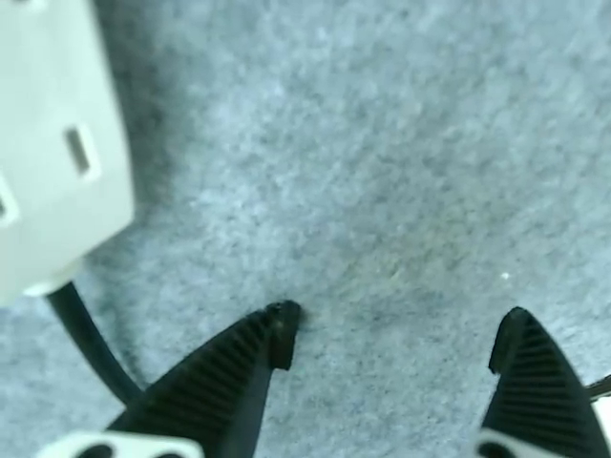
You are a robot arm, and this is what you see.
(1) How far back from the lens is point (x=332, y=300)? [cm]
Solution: 11.0
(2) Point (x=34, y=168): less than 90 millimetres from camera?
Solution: yes
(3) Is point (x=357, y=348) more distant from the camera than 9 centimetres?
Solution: yes
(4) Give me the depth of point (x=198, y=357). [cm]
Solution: 9.1
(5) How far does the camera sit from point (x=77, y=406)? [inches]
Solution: 4.3
